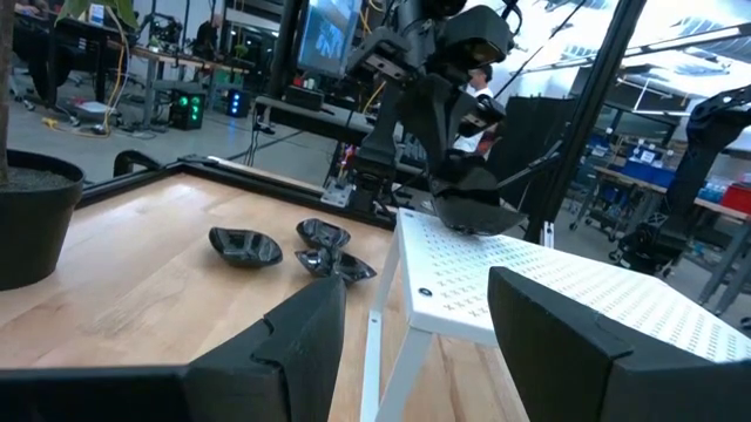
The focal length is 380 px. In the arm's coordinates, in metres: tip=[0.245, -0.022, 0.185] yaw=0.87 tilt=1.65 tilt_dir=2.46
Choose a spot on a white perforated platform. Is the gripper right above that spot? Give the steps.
White perforated platform: pixel (450, 258)
Going straight down, the gripper lands: below the image
Gap right in the image ≈ 0.065 m
Gap up in the image ≈ 0.192 m
Image right, in the arm's axes = (cos(yaw), sin(yaw)) = (cos(0.87), sin(0.87)) = (0.645, 0.764)
Image up, in the arm's axes = (-sin(yaw), cos(yaw)) = (-0.764, 0.645)
Move = gap right × image right + gap up × image up = 0.065 × (0.645, 0.764) + 0.192 × (-0.764, 0.645) = (-0.105, 0.174) m
Target = tip + move = (0.245, -0.022) + (-0.105, 0.174) = (0.140, 0.152) m
Distance to move = √((-0.105)² + 0.174²) = 0.203 m
Lined up (within 0.02 m)? 0.203 ≥ 0.02, so no
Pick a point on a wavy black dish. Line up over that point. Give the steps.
Wavy black dish: pixel (249, 250)
Going straight down, the gripper lands: below the image
Gap right in the image ≈ -0.131 m
Gap up in the image ≈ 0.342 m
Image right, in the arm's axes = (cos(yaw), sin(yaw)) = (cos(0.87), sin(0.87)) = (0.645, 0.764)
Image up, in the arm's axes = (-sin(yaw), cos(yaw)) = (-0.764, 0.645)
Move = gap right × image right + gap up × image up = -0.131 × (0.645, 0.764) + 0.342 × (-0.764, 0.645) = (-0.346, 0.121) m
Target = tip + move = (0.245, -0.022) + (-0.346, 0.121) = (-0.101, 0.099) m
Distance to move = √((-0.346)² + 0.121²) = 0.367 m
Lined up before moving (within 0.02 m)? 0.367 ≥ 0.02, so no
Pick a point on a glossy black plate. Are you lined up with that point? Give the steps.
Glossy black plate: pixel (324, 263)
Going straight down, the gripper lands: below the image
Gap right in the image ≈ -0.038 m
Gap up in the image ≈ 0.363 m
Image right, in the arm's axes = (cos(yaw), sin(yaw)) = (cos(0.87), sin(0.87)) = (0.645, 0.764)
Image up, in the arm's axes = (-sin(yaw), cos(yaw)) = (-0.764, 0.645)
Move = gap right × image right + gap up × image up = -0.038 × (0.645, 0.764) + 0.363 × (-0.764, 0.645) = (-0.302, 0.205) m
Target = tip + move = (0.245, -0.022) + (-0.302, 0.205) = (-0.057, 0.183) m
Distance to move = √((-0.302)² + 0.205²) = 0.365 m
Lined up (within 0.02 m)? 0.365 ≥ 0.02, so no
